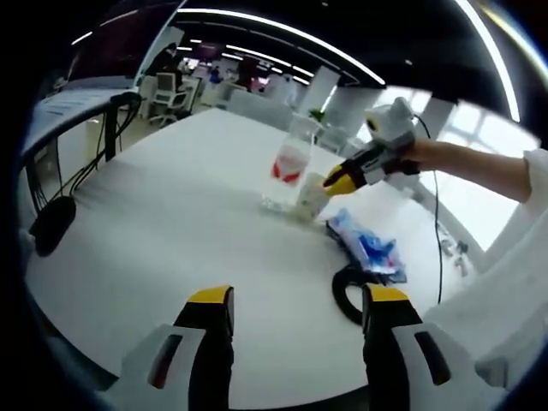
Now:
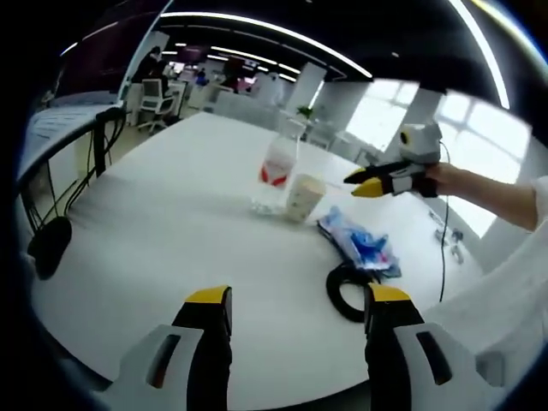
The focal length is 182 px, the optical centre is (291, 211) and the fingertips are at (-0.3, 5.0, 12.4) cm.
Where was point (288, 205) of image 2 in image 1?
[298, 203]
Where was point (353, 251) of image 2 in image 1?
[361, 253]
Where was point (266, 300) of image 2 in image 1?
[270, 297]
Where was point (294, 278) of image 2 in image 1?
[301, 277]
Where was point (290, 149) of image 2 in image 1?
[303, 147]
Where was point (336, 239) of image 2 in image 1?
[345, 240]
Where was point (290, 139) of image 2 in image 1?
[303, 139]
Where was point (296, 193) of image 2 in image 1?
[307, 191]
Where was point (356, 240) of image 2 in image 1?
[365, 242]
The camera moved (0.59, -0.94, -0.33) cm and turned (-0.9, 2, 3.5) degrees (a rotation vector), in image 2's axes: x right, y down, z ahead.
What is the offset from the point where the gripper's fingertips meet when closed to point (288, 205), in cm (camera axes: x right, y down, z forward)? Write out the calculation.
Same point in image 1: (298, 203)
Lens distortion: small
Corrected for the turn = (298, 203) rotated by (0.9, -2, -3.5) degrees = (291, 200)
Parallax in y = 200 − 205 = -5 px, too small to triangulate
Depth ≈ 36.1 cm
Right of the camera ≈ -0.7 cm
Down from the camera ≈ -1.0 cm
Offset = (right, down, depth) − fingertips = (-0.7, -1.0, 36.1) − (-0.3, 5.0, 12.4) = (-0.4, -6.0, 23.7) cm
Between the fingers? no
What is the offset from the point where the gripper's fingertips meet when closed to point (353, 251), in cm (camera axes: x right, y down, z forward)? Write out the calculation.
Same point in image 1: (361, 253)
Lens distortion: small
Corrected for the turn = (361, 253) rotated by (0.9, -2, -3.5) degrees = (356, 245)
Parallax in y = 245 − 251 = -6 px, too small to triangulate
Depth ≈ 28.3 cm
Right of the camera ≈ 10.2 cm
Down from the camera ≈ 6.6 cm
Offset = (right, down, depth) − fingertips = (10.2, 6.6, 28.3) − (-0.3, 5.0, 12.4) = (10.5, 1.6, 15.9) cm
Between the fingers? no
